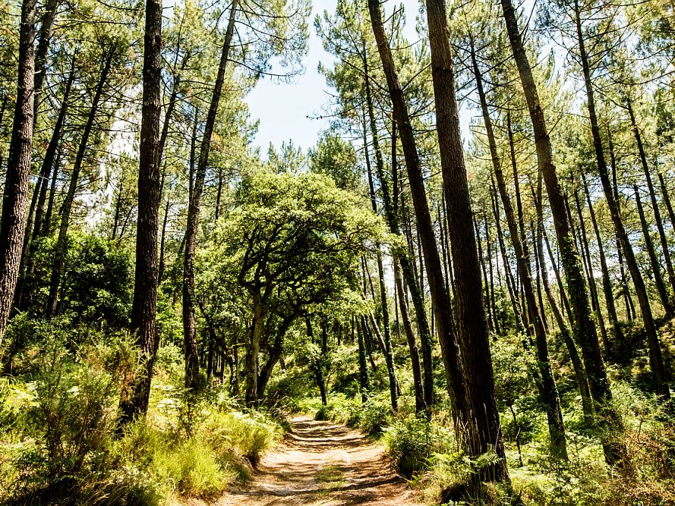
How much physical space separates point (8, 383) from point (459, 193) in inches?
274

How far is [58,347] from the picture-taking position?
4.05 meters

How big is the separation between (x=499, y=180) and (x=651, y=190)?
7.58 m

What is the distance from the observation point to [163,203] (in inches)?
749

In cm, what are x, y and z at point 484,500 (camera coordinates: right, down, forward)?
(145, 244, 364)

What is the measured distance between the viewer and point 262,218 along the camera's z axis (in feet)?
32.7

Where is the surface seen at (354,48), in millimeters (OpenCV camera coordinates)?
(538, -6476, 11811)

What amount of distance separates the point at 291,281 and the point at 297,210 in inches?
107

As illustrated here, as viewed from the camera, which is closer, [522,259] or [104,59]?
[522,259]

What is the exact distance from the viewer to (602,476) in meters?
3.73

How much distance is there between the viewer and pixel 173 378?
8347 mm

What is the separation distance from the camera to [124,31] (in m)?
12.4

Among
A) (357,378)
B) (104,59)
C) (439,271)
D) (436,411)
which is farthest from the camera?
(357,378)

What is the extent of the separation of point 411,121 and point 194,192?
6.81m

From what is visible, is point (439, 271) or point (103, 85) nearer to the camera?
point (439, 271)

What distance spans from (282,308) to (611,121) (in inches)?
506

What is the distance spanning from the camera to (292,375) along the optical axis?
23.8 metres

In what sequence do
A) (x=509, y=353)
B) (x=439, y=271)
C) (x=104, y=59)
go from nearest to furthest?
(x=439, y=271), (x=509, y=353), (x=104, y=59)

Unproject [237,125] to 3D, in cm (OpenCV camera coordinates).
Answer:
(-433, -553, 1628)

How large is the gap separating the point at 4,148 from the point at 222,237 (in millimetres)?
13803

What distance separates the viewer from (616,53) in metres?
9.81

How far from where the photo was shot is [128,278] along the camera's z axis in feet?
51.6

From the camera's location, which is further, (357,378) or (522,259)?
(357,378)
